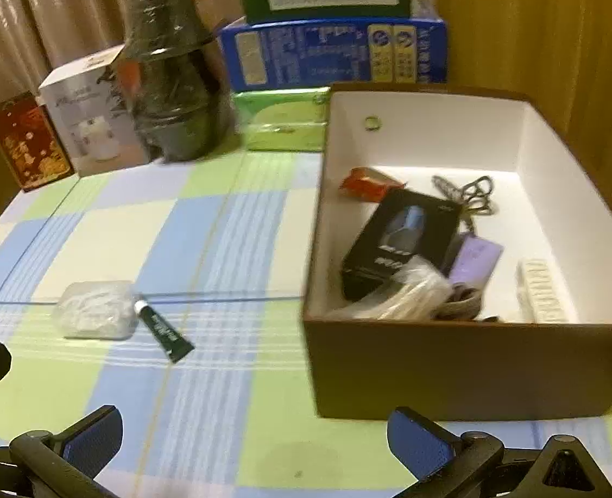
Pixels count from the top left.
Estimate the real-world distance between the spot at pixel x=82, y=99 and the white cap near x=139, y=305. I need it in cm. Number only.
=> 35.7
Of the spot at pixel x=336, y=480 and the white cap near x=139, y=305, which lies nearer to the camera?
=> spot at pixel x=336, y=480
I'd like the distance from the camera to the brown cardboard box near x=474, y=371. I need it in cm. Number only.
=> 21.4
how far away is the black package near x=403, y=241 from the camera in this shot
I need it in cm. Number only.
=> 34.1
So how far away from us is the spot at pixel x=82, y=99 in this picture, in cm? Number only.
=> 50.9
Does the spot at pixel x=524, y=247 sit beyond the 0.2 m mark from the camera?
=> yes
